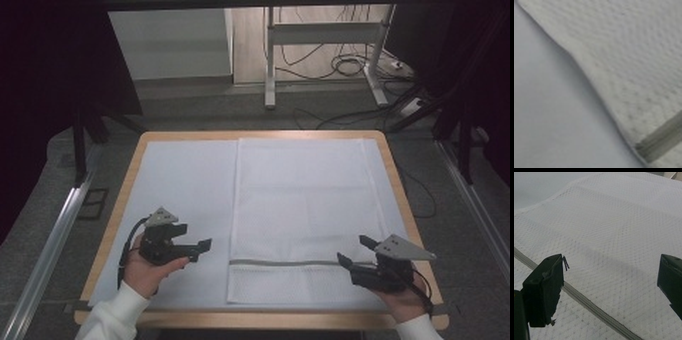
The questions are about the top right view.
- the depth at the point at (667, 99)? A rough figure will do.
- Roughly 22 cm from the viewpoint.
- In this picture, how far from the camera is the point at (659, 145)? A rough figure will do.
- That's 20 cm.
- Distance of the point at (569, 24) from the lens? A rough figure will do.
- Its depth is about 22 cm.
